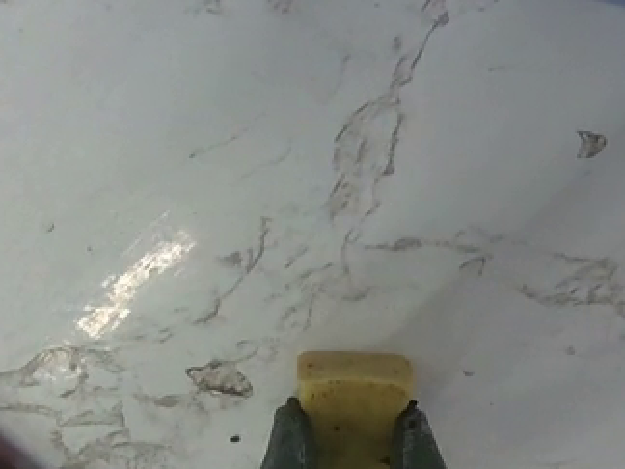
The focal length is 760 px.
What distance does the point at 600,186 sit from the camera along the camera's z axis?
0.136 metres

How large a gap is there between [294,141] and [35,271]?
52 mm

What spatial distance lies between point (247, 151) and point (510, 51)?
0.155 ft

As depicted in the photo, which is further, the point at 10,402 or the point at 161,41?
the point at 10,402

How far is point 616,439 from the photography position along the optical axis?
0.508 ft

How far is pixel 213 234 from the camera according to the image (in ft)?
0.453

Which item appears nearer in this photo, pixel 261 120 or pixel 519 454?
pixel 261 120

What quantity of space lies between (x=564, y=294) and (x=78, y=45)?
0.097m

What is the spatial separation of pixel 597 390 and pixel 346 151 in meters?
0.073

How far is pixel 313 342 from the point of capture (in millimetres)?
146

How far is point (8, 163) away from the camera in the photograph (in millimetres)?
133

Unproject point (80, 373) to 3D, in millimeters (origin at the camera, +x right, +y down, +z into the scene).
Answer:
(-45, 27, 147)

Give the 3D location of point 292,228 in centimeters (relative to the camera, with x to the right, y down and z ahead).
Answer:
(-0.3, -0.1, 13.8)

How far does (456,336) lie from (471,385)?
12mm

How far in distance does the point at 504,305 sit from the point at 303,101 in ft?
0.178

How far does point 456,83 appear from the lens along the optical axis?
5.10 inches

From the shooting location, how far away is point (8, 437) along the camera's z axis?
0.496 ft

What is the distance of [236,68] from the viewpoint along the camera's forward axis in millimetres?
128

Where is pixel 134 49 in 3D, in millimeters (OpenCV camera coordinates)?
(-28, -29, 127)

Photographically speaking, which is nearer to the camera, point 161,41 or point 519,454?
point 161,41

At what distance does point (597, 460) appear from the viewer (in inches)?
6.17
